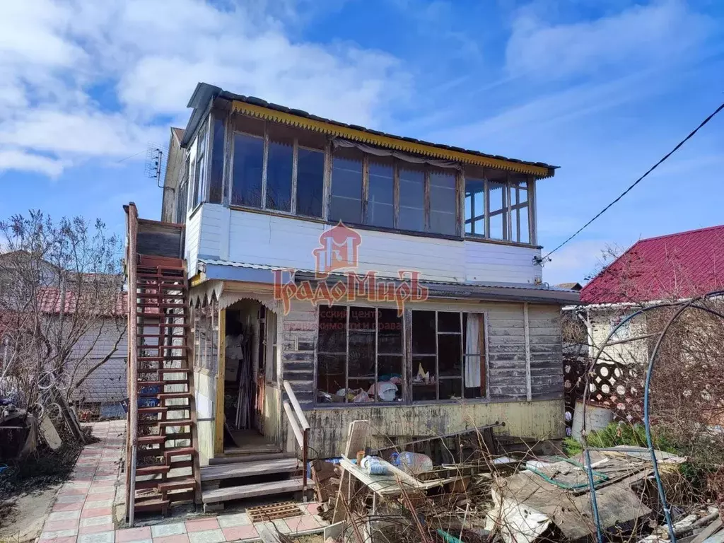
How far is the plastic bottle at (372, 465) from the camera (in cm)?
508.6
